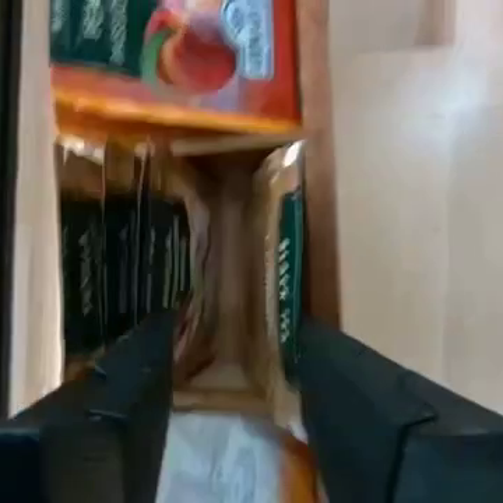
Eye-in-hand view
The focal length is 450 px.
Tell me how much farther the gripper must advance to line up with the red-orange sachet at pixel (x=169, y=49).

0.04 metres

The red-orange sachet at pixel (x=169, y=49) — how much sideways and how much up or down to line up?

left 0.02 metres, up 0.07 metres

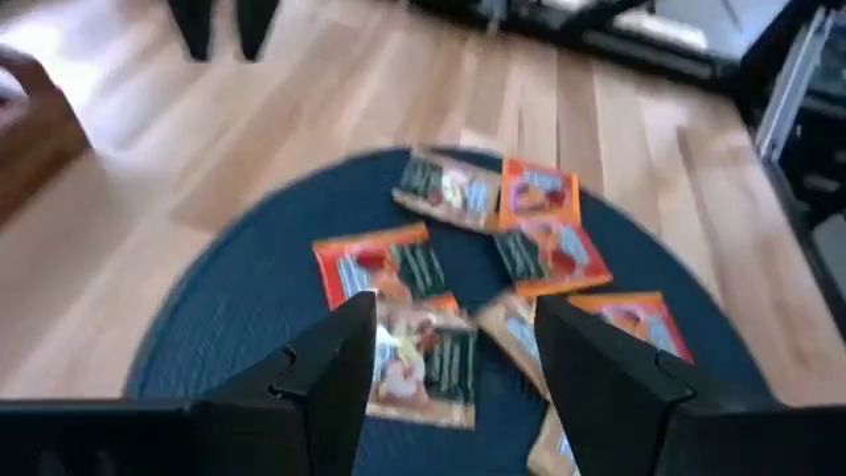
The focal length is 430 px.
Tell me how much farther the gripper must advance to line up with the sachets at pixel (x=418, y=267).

0.16 metres

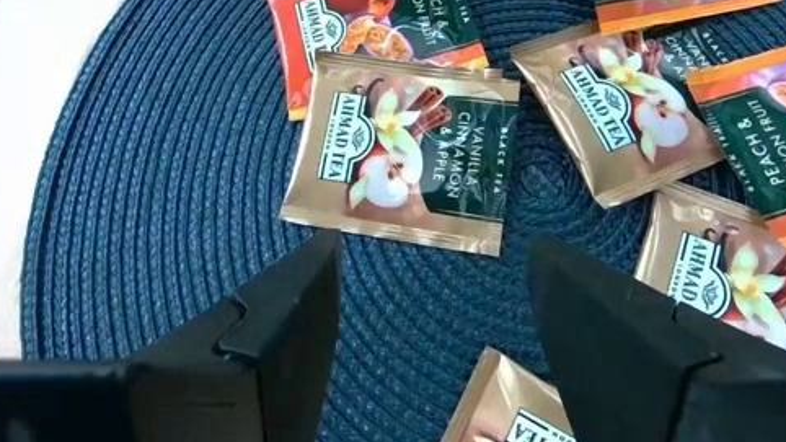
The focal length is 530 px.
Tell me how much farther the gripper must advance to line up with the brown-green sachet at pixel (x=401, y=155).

0.08 metres

